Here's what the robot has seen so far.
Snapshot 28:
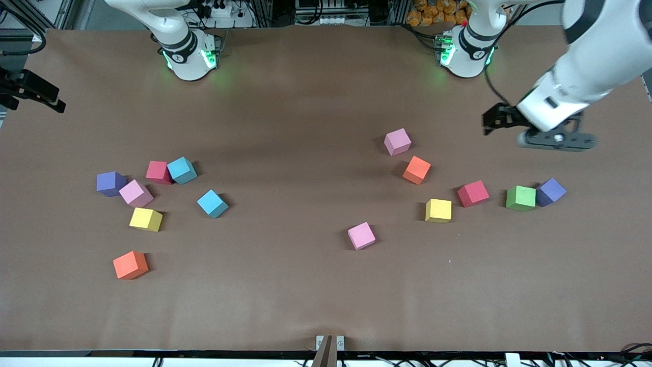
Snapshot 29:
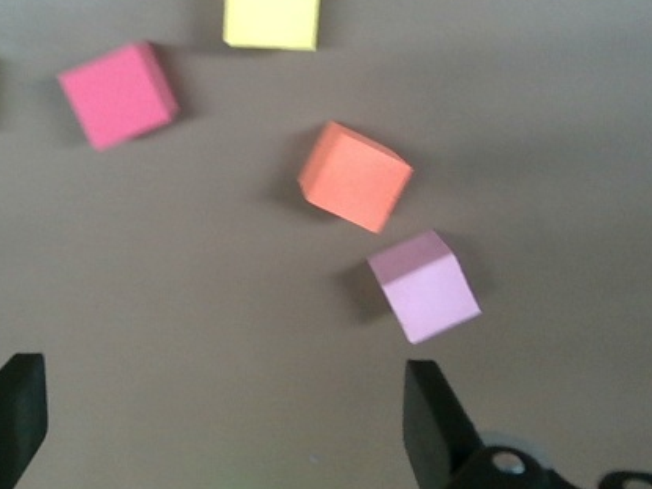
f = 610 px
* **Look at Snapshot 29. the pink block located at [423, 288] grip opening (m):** 0.065
